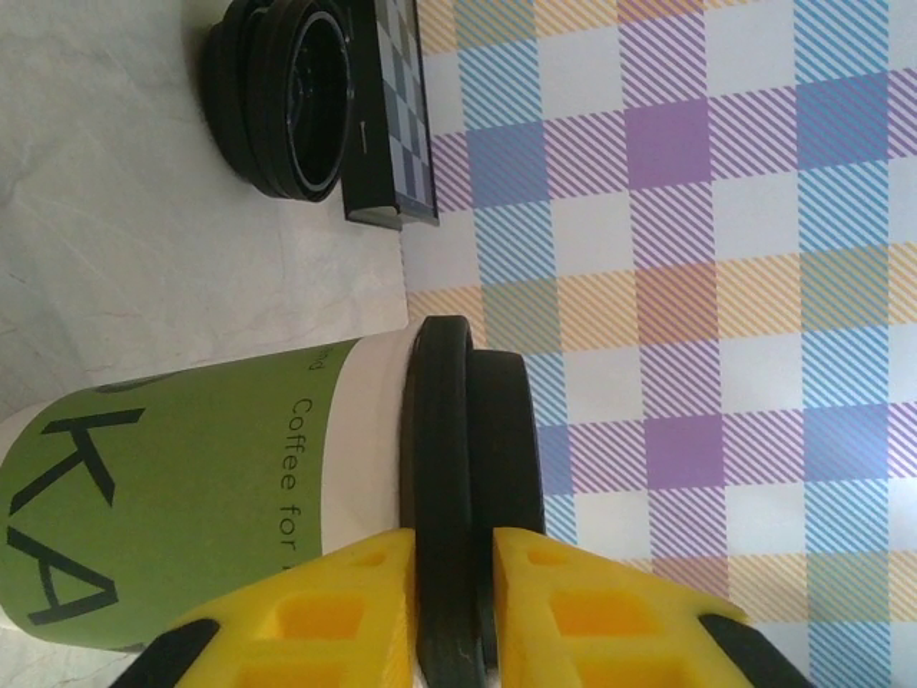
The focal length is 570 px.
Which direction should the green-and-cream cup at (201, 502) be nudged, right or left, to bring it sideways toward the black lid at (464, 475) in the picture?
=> Right
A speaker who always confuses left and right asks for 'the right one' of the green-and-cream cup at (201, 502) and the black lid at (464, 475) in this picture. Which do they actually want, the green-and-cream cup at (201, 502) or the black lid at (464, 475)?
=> The green-and-cream cup
